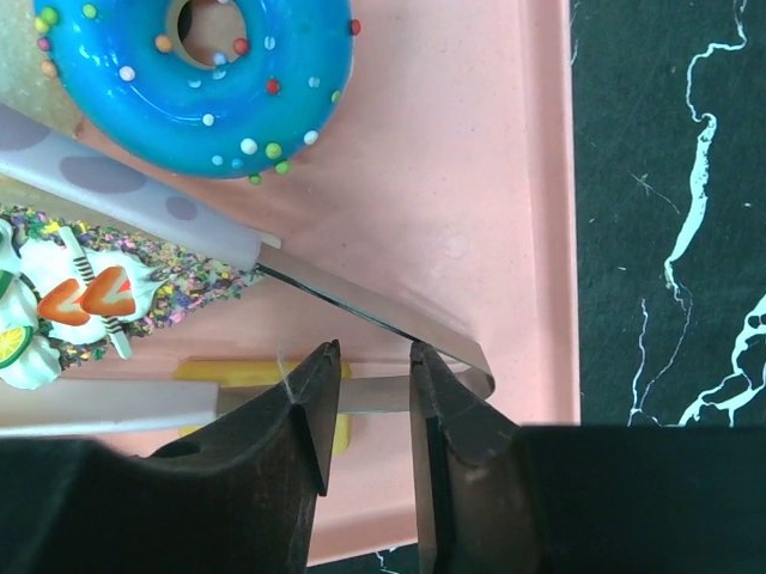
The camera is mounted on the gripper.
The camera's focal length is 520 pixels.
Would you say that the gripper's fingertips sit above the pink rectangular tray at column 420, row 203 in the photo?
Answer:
no
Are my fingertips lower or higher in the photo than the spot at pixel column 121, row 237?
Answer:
lower
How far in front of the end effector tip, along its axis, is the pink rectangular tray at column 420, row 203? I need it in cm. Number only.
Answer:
3.8
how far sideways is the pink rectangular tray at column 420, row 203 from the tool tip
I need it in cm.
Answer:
right 1.5
